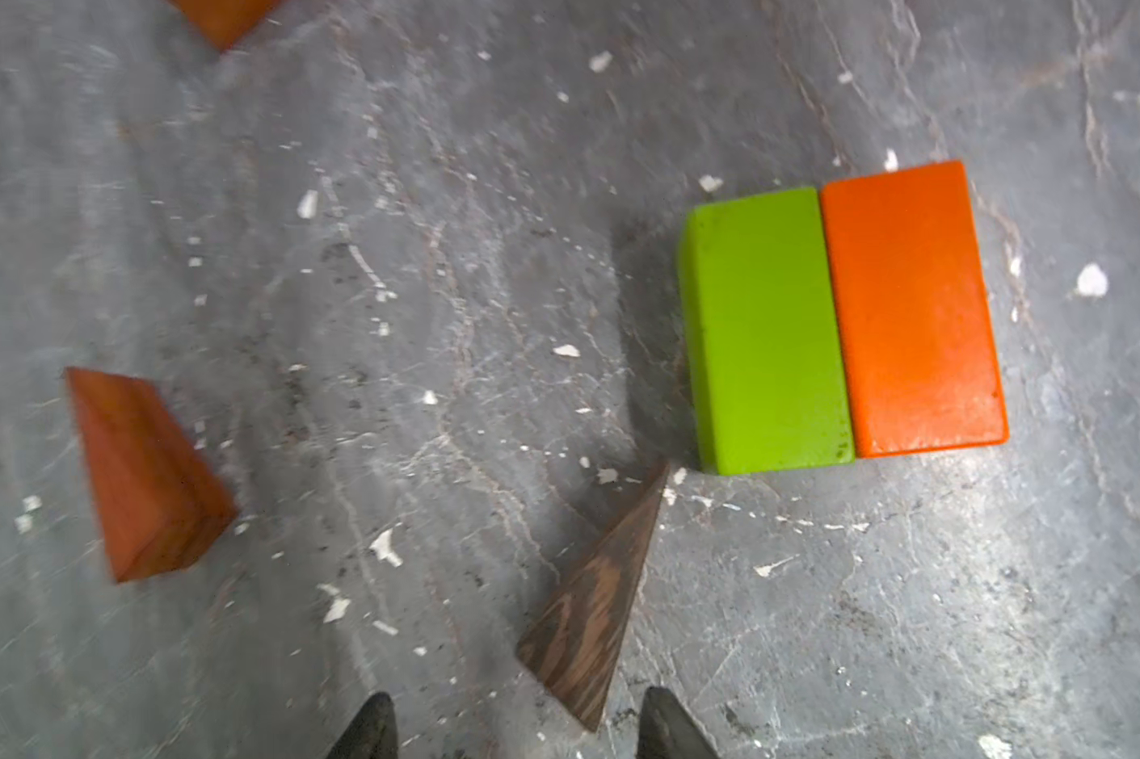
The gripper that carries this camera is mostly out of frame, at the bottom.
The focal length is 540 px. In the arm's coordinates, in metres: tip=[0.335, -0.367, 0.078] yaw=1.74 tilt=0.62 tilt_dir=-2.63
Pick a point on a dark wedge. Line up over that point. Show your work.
Dark wedge: at (590, 605)
Going straight down, the gripper lands at: (549, 667)
Gap right in the picture ≈ 0.010 m
Gap up in the picture ≈ 0.015 m
Picture right, in the arm's axes = (cos(yaw), sin(yaw)) = (cos(1.74), sin(1.74)) = (-0.168, 0.986)
Picture up, in the arm's axes = (-sin(yaw), cos(yaw)) = (-0.986, -0.168)
Move = gap right * picture right + gap up * picture up = 0.010 * (-0.168, 0.986) + 0.015 * (-0.986, -0.168) = (-0.016, 0.007) m
New position = tip + move = (0.335, -0.367) + (-0.016, 0.007) = (0.319, -0.360) m
Distance to move = sqrt((-0.016)^2 + 0.007^2) = 0.017 m
Lined up to begin with (within 0.02 m)? 0.017 < 0.02, so yes
